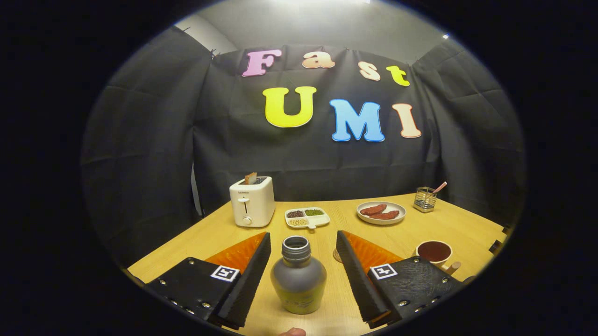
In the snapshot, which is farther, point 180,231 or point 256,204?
point 180,231

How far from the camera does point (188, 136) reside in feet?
2.350

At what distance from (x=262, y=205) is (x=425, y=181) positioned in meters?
1.036

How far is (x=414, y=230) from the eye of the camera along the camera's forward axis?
0.365 m

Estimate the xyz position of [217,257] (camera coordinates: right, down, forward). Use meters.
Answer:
(-0.064, 0.071, 0.084)

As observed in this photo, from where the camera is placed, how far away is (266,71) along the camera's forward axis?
30.36 inches

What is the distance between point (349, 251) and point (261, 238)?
0.079 meters

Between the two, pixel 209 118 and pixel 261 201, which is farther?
pixel 209 118

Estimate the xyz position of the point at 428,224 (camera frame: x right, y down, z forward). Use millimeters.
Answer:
(435, 203, 371)

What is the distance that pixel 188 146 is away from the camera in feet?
2.403

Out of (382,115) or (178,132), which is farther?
(382,115)

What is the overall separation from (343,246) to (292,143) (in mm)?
748

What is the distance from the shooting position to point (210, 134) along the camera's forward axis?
780 mm

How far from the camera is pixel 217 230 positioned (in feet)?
1.417

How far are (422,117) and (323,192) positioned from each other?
38.27 inches

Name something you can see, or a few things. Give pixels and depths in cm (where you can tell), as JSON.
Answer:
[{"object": "small round coaster", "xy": [335, 255]}, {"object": "small wire holder", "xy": [424, 199]}, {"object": "wooden table", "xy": [467, 224]}, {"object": "grey bottle", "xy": [299, 280], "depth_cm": 10.9}, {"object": "pale cup", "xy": [434, 252]}, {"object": "white toaster", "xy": [252, 201], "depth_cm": 45.3}]

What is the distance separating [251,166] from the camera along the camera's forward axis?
2.672 ft

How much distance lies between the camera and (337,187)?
820 millimetres
